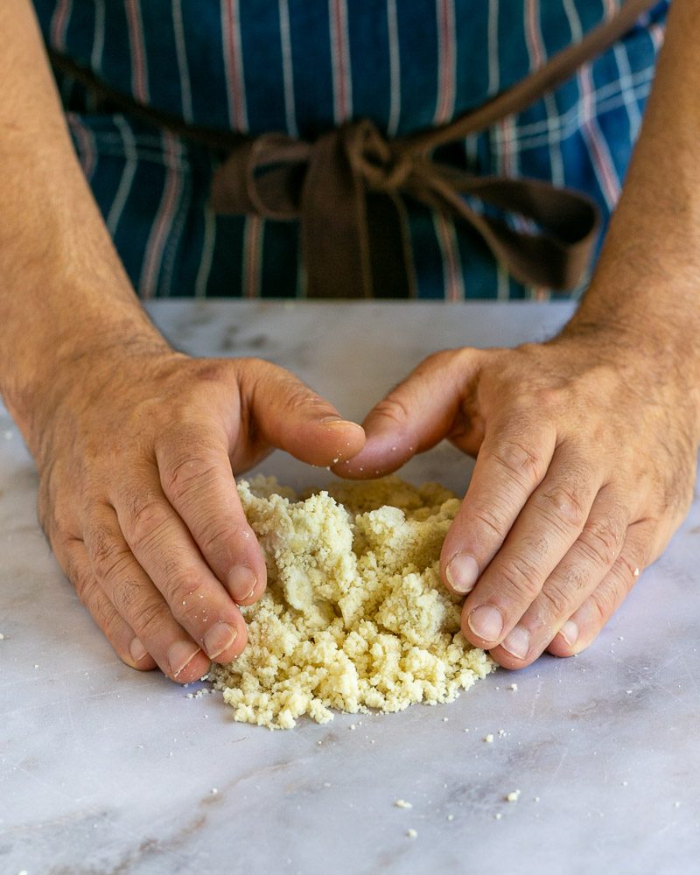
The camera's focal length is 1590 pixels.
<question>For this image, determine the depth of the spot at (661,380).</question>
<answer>831 mm</answer>
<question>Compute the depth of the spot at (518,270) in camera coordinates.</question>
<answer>1044 mm</answer>
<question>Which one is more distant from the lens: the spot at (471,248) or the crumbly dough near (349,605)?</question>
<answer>The spot at (471,248)</answer>
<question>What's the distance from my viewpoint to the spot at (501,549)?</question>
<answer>733 mm</answer>
